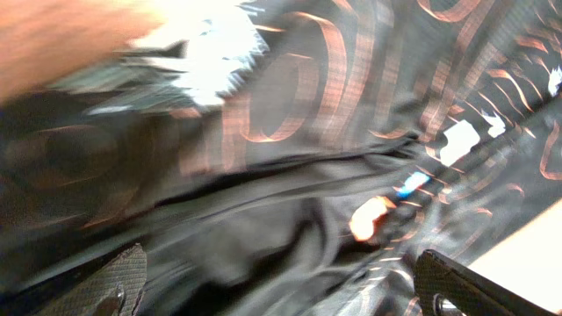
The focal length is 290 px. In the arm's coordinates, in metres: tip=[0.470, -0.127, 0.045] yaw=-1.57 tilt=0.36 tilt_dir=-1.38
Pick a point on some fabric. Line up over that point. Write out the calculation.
Fabric: pixel (233, 187)
Where the gripper would land: (245, 193)
Error right in the image: about -0.006 m
Error up in the image: about 0.004 m
Image right, in the arm's axes = (cos(yaw), sin(yaw)) = (cos(-1.57), sin(-1.57)) = (0.001, -1.000)
Image up, in the arm's axes = (-sin(yaw), cos(yaw)) = (1.000, 0.001)
Move = error right * image right + error up * image up = -0.006 * (0.001, -1.000) + 0.004 * (1.000, 0.001) = (0.004, 0.006) m
Target = tip + move = (0.470, -0.127) + (0.004, 0.006) = (0.474, -0.121) m
Length of the move = sqrt(0.004^2 + 0.006^2) = 0.007 m
Already lined up (within 0.02 m)? 0.007 < 0.02, so yes
